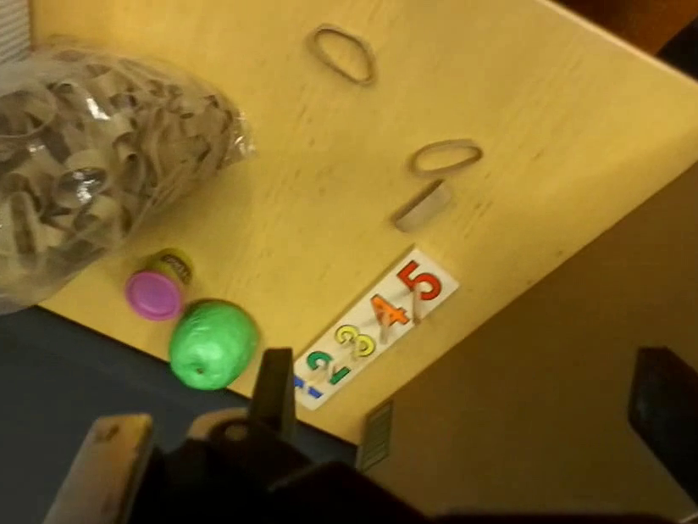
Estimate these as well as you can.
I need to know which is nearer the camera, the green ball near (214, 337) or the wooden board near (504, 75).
Going with the wooden board.
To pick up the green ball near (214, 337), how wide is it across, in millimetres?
My estimate is 72 millimetres.
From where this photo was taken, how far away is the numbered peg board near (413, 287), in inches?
The depth is 21.2 inches.
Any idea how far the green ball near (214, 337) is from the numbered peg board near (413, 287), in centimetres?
~18.0 centimetres
